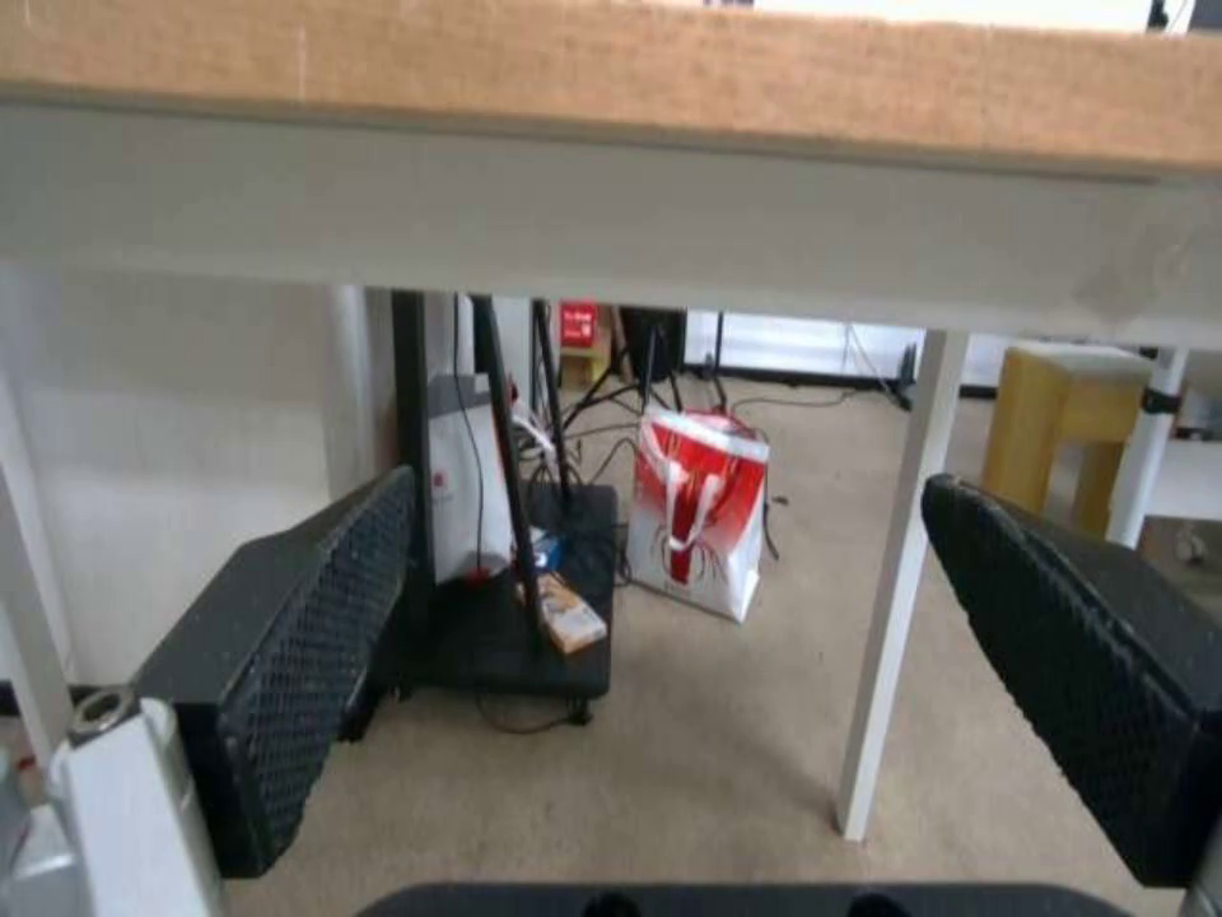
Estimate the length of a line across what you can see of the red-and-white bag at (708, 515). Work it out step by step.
Actual span ~ 29.1 cm
Opposite edges: (632, 508), (762, 521)
Span in pixels = sqrt((762 - 632)**2 + (521 - 508)**2) = 131 px
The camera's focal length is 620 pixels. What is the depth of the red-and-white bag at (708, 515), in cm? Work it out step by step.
Depth = focal length * actual span / span in pixels = 620 * 29.1 / 131 = 137.7 cm
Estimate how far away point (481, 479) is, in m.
1.157
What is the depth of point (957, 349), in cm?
69.8
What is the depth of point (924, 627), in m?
1.410
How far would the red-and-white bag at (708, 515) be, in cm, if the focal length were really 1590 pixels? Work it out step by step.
Depth = focal length * actual span / span in pixels = 1590 * 29.1 / 131 = 353.2 cm
